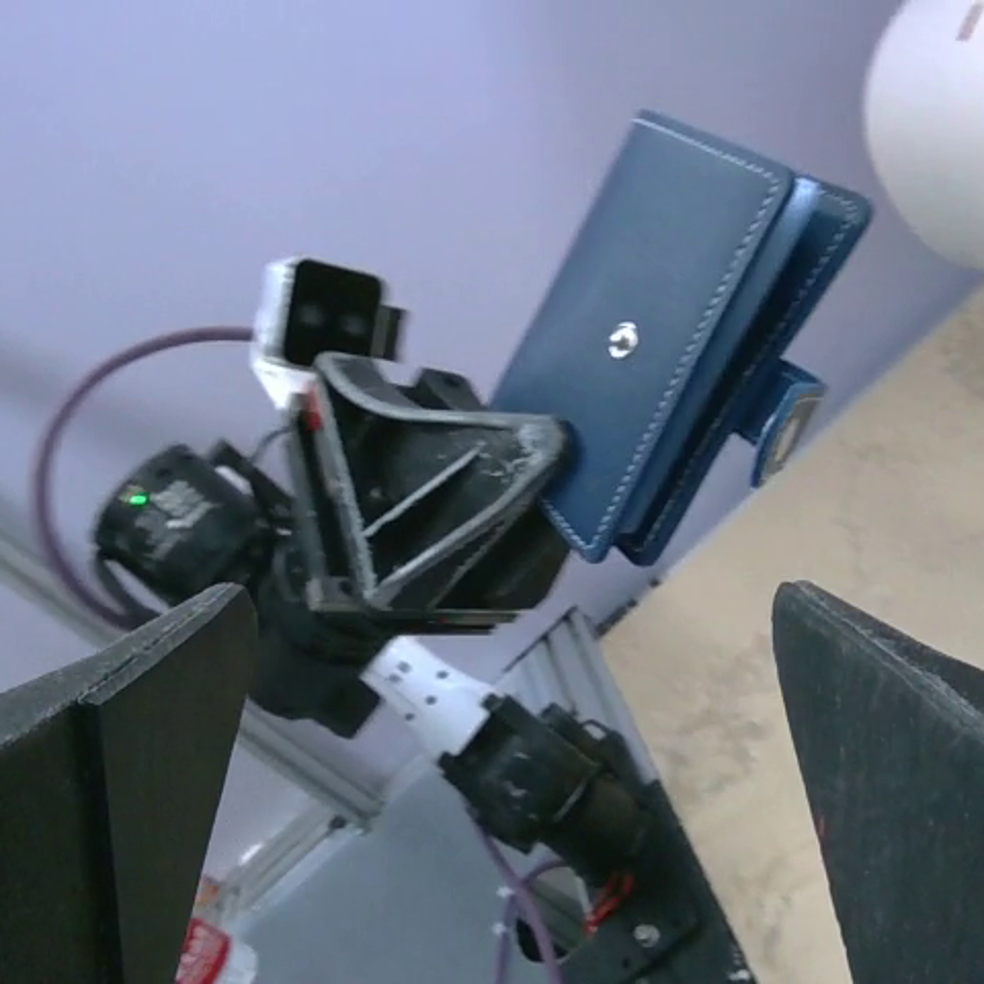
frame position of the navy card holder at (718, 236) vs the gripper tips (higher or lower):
higher
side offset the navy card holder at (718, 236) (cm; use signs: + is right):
4.6
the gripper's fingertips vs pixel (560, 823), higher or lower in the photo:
higher
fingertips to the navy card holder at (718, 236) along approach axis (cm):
9.2
